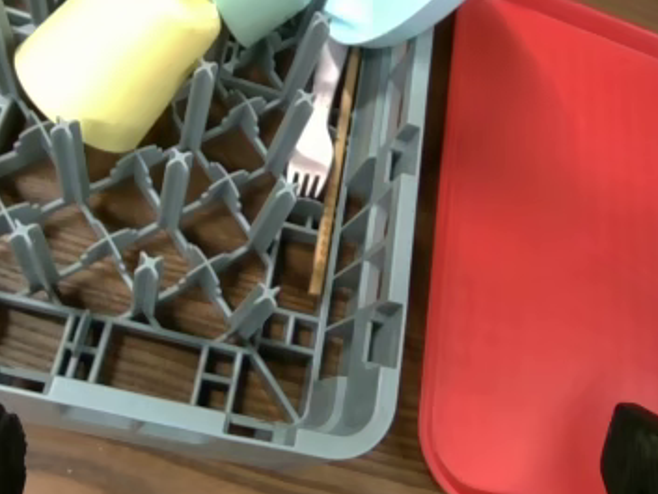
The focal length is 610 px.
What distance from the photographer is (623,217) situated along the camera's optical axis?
0.464 metres

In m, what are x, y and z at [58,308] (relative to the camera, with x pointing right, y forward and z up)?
(-0.138, 0.306, -0.031)

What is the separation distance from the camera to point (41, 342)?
12.26 inches

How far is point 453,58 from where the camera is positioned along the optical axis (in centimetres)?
46.2

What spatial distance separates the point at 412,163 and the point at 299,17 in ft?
0.519

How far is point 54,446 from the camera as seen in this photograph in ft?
0.993

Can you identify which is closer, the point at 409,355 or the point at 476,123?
the point at 409,355

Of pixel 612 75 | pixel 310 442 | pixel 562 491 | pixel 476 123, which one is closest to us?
pixel 310 442

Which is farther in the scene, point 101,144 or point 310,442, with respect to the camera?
point 101,144

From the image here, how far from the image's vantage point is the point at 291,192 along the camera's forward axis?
282 mm

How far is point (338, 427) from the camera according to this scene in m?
0.281

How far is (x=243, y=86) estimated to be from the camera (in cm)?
38.3

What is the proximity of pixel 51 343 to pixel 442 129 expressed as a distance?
0.294 metres

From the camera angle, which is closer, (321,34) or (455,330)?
(321,34)

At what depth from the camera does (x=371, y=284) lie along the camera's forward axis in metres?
0.310

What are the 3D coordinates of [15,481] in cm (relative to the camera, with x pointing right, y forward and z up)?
(-4.9, 9.4, -3.7)

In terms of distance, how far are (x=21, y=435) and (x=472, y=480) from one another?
0.316 metres

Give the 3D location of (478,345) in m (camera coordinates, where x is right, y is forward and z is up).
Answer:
(0.095, 0.391, -0.063)

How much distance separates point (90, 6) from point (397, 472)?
294 millimetres

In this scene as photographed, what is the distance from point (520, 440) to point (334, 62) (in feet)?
0.868

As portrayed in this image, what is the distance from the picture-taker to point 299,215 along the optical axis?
1.203 ft

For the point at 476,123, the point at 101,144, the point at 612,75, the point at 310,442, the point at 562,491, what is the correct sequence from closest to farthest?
the point at 310,442 < the point at 101,144 < the point at 562,491 < the point at 476,123 < the point at 612,75

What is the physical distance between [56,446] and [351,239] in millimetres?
192
